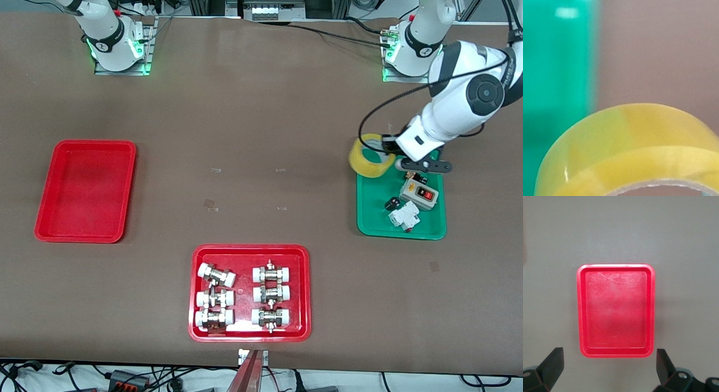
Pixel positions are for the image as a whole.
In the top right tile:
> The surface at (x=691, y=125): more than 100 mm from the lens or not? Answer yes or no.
yes
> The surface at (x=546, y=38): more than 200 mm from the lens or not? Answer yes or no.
yes
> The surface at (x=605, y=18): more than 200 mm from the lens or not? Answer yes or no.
yes
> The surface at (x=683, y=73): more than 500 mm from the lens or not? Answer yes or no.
no
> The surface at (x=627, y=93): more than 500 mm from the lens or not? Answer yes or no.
no
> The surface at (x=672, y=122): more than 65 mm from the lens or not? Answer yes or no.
yes
